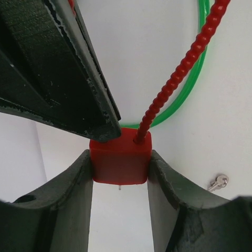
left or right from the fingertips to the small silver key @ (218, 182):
right
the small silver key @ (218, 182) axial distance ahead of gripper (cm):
5.7
